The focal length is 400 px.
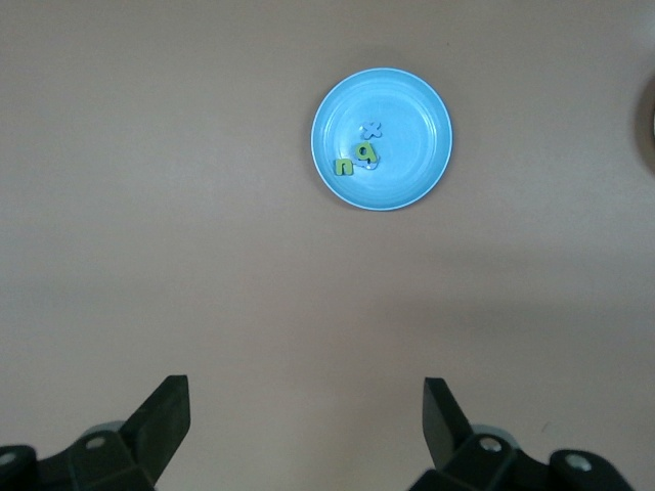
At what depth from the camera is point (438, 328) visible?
0.611 meters

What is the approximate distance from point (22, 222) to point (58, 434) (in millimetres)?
356

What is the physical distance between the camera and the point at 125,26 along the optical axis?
0.587 metres

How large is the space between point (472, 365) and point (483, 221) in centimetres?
22.4

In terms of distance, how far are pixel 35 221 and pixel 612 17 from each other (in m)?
0.911

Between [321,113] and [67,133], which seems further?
[67,133]

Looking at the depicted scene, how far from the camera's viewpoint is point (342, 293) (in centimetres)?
61.2

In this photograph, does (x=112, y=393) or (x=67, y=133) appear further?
(x=112, y=393)

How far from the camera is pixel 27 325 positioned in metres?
0.642

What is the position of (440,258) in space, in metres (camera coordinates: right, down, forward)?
(0.166, 0.013, 0.600)

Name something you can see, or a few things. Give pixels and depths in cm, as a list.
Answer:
- blue plate (409, 165): 58.2 cm

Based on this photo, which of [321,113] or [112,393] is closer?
[321,113]

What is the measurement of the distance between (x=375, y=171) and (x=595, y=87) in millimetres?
337

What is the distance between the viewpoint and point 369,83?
56.6cm

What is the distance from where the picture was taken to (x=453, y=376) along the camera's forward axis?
0.617 meters

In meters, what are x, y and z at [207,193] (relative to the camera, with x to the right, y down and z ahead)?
(-0.189, -0.086, 0.607)

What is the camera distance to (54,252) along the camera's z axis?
62.7 centimetres

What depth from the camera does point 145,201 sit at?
2.008ft
